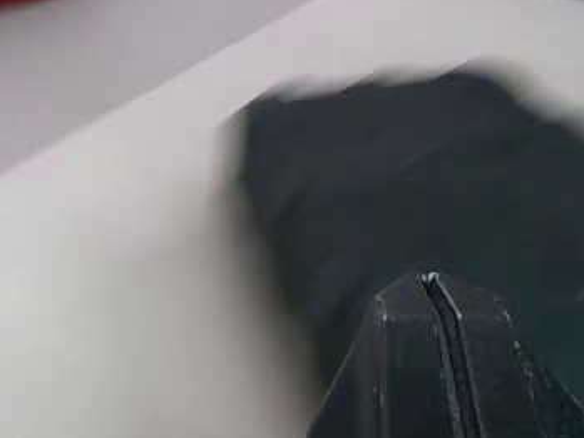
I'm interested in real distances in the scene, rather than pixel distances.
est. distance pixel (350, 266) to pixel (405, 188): 41 mm
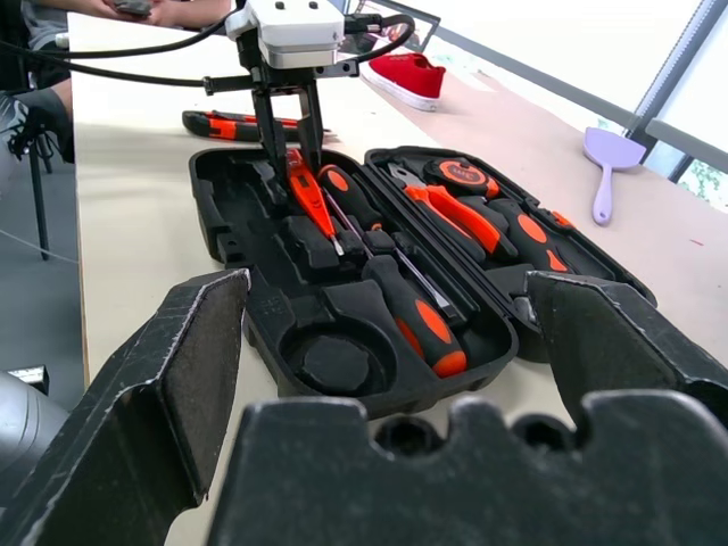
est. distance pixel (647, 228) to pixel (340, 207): 374 mm
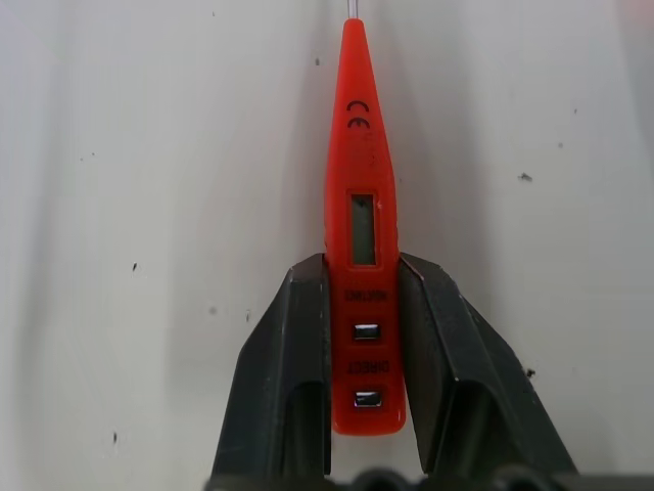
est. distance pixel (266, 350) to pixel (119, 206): 67 mm
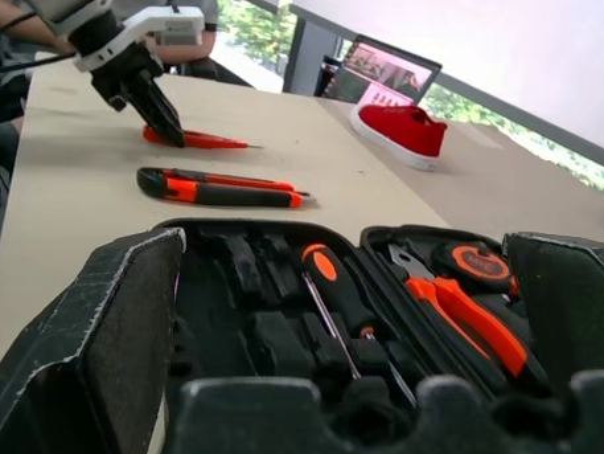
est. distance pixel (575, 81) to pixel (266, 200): 673 mm
